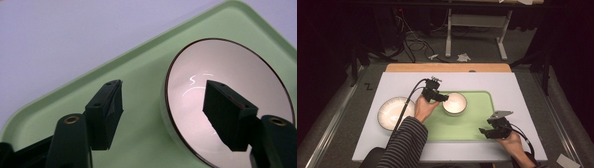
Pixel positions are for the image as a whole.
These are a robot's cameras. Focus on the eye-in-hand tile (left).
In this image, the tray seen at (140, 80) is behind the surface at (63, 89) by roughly 27 mm.
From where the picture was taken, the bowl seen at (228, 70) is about 169 mm away.
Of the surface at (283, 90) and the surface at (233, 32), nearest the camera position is the surface at (283, 90).
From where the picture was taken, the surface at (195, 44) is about 143 mm away.
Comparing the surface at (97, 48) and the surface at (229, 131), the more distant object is the surface at (97, 48).
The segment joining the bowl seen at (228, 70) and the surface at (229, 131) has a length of 110 mm.
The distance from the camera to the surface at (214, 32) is 238 mm.
